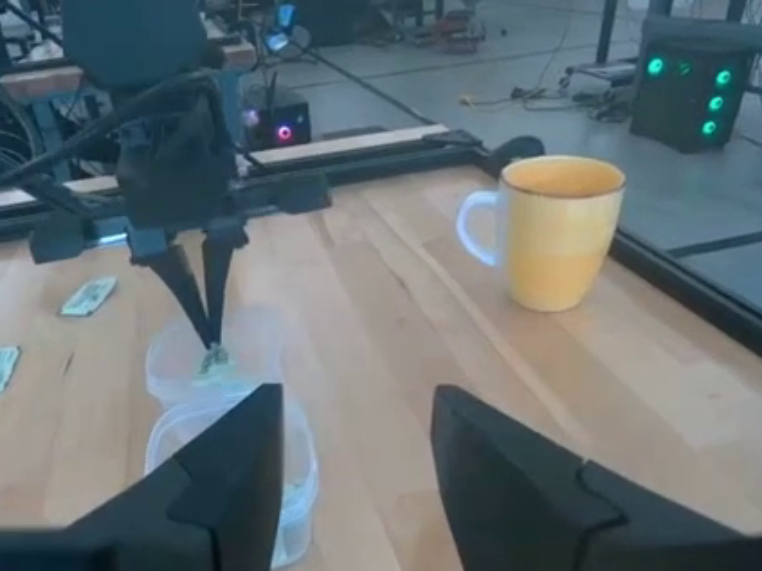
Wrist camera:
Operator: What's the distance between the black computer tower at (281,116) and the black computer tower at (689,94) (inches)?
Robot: Roughly 97.0in.
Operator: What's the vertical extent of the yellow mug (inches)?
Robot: Its top is 4.1in up.
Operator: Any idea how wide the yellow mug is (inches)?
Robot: About 4.4in, judging by the image.
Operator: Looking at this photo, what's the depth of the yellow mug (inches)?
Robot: It's about 16.4in away.
